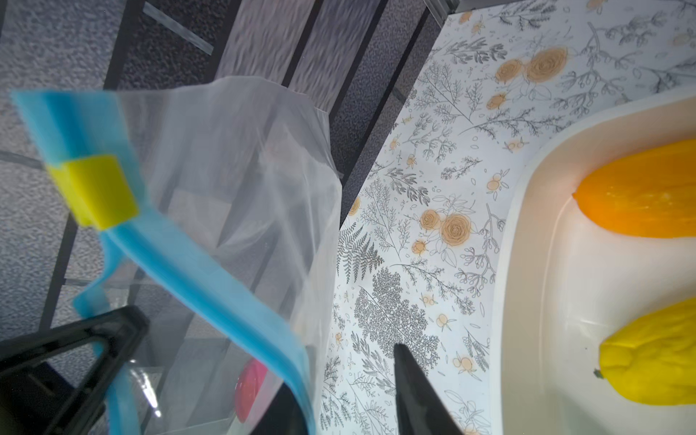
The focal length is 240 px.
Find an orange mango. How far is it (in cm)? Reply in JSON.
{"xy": [636, 197], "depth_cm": 16.8}
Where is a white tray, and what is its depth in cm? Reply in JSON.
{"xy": [581, 278], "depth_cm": 21.6}
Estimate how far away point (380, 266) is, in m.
0.39
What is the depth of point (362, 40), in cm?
41.3
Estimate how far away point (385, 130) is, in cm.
51.3
